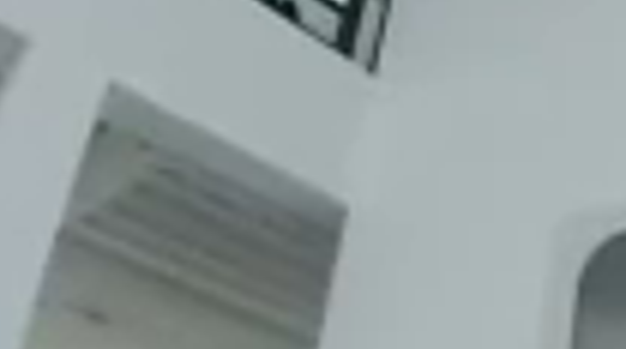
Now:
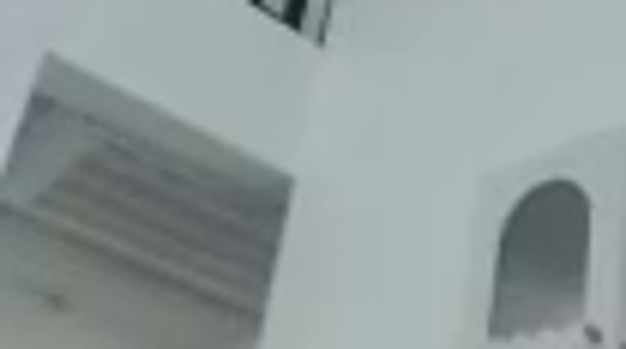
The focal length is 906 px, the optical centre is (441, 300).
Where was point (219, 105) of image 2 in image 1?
[276, 133]
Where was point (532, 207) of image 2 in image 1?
[609, 255]
